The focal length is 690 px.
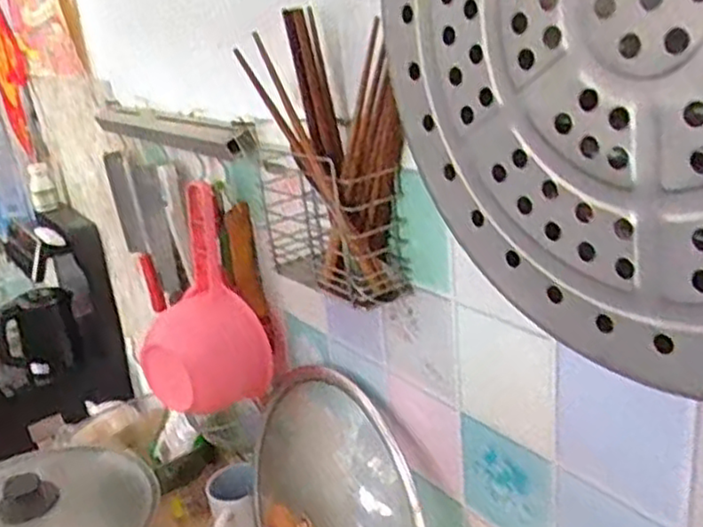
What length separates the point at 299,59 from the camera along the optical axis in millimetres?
550

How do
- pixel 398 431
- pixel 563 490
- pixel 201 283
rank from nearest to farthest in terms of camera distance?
pixel 563 490 < pixel 398 431 < pixel 201 283

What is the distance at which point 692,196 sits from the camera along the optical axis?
24.4 cm

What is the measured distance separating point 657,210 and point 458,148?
103mm

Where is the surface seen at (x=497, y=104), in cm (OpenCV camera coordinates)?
(6.3, -6.9, 30.2)

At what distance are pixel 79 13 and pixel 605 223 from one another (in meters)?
1.040

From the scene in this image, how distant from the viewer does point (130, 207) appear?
1.087m

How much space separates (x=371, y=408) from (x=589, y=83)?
45.9cm

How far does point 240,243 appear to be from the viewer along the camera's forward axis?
804 millimetres

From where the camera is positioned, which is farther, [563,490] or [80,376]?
[80,376]

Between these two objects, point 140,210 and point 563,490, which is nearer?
point 563,490

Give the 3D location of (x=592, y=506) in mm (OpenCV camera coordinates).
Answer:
(167, 168, 482)

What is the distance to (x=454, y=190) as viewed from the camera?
34.1 cm

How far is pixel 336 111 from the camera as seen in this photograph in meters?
0.590

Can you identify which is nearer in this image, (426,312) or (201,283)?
(426,312)

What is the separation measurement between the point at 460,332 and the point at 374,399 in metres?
0.168

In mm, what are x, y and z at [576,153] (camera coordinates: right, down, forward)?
(89, -44, 275)

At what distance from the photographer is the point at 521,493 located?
0.540 m

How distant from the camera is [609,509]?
469mm

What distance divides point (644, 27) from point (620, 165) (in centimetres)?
5.0

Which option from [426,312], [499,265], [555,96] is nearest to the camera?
[555,96]

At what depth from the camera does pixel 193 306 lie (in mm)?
778

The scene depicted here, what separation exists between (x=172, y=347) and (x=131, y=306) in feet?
2.273
